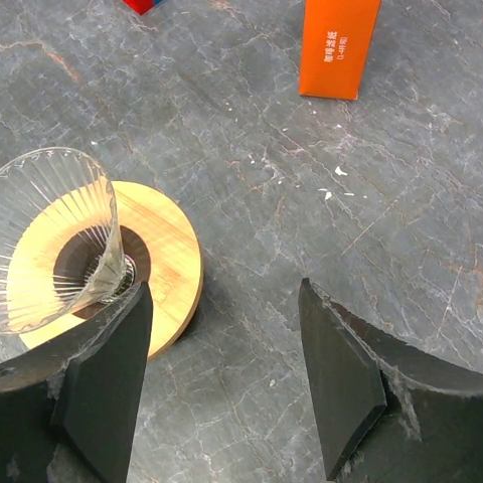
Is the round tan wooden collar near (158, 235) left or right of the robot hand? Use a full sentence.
In the photo, the round tan wooden collar near (158, 235) is found to the left of the gripper.
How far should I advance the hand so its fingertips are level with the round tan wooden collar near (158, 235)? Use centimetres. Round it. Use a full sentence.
Counting only the direction the gripper points, the round tan wooden collar near (158, 235) is ahead of the jaw tips by 9 centimetres.
